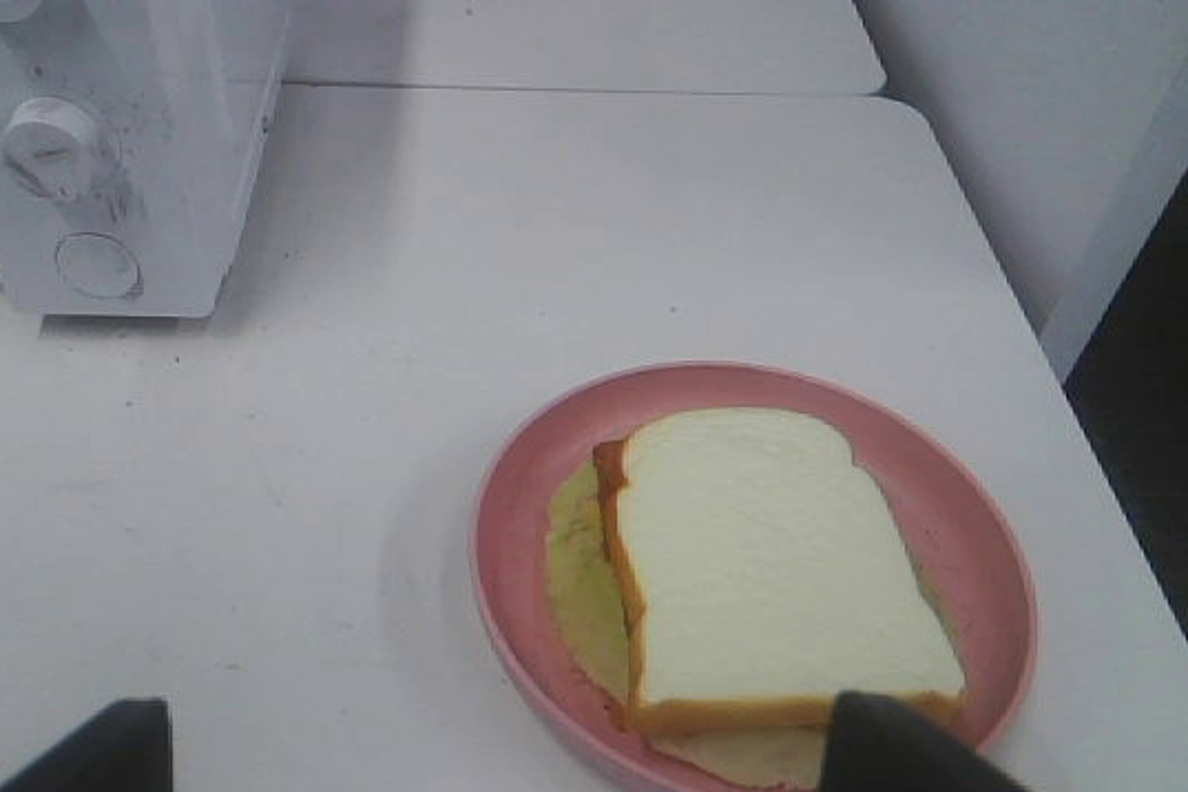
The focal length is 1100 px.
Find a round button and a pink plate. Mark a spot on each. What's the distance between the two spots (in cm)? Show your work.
Round button: at (96, 264), depth: about 49.3 cm
Pink plate: at (956, 536), depth: about 44.7 cm
Difference across the image: about 38.2 cm
Depth difference = 49.3 - 44.7 = 4.6 cm
Straight-line distance = sqrt(difference across the image^2 + depth difference^2) = sqrt(38.2^2 + 4.6^2) = 38.5 cm
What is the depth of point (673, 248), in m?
0.589
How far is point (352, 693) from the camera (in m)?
0.406
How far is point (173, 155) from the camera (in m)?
0.453
